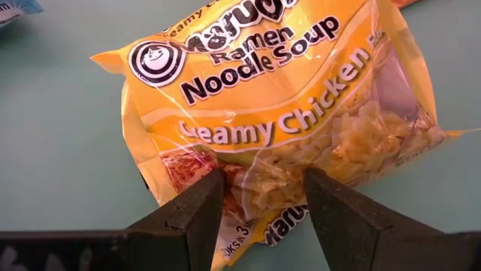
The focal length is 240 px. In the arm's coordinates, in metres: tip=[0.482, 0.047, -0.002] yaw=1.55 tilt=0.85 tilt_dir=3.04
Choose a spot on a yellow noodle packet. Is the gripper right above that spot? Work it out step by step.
Yellow noodle packet: at (278, 113)
Going straight down, the gripper lands at: (265, 180)
Offset right in the picture ≈ 0.000 m
Offset up in the picture ≈ 0.014 m
Picture right, in the arm's axes = (cos(yaw), sin(yaw)) = (cos(1.55), sin(1.55)) = (0.021, 1.000)
Picture up, in the arm's axes = (-sin(yaw), cos(yaw)) = (-1.000, 0.021)
Move = offset right × picture right + offset up × picture up = 0.000 × (0.021, 1.000) + 0.014 × (-1.000, 0.021) = (-0.014, 0.000) m
Goal = tip + move = (0.482, 0.047) + (-0.014, 0.000) = (0.468, 0.047) m
Distance to move = √((-0.014)² + 0.000²) = 0.014 m
Lined up (within 0.02 m)? 0.014 < 0.02, so yes
